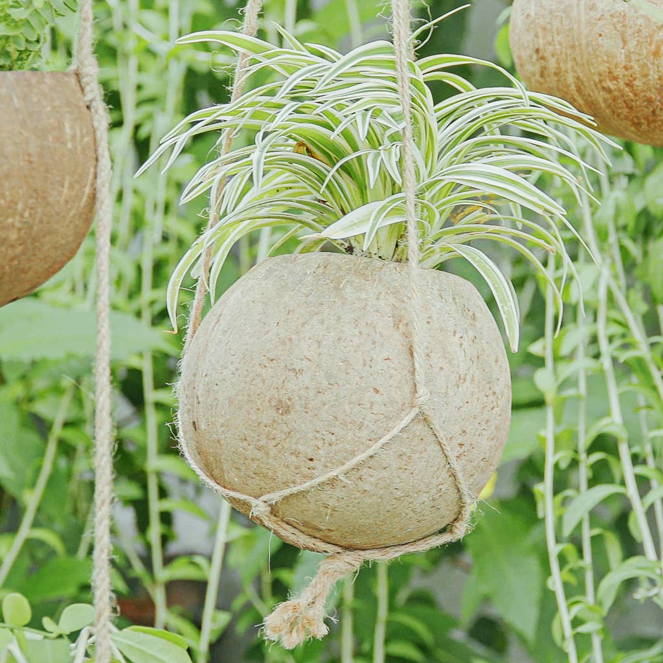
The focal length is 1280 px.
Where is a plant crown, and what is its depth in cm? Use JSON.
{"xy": [358, 163], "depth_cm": 51.1}
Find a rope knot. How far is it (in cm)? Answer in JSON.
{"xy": [309, 604], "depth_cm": 49.1}
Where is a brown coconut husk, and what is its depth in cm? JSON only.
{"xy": [346, 396], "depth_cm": 46.9}
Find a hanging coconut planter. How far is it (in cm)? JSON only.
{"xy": [357, 299], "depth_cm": 48.1}
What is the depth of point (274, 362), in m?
0.476
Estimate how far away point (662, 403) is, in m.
0.754
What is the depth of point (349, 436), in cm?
46.9
